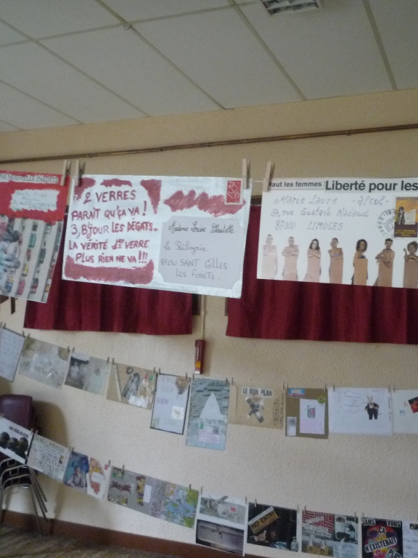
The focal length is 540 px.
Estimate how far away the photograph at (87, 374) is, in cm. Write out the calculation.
Edges: (67, 368), (108, 378)
Real size ≈ 17.5 cm
Size in the image = sqrt((108 - 67)^2 + (378 - 368)^2) = 42 px
Distance = focal length * real size / size in the image = 540 * 17.5 / 42 = 225.0 cm
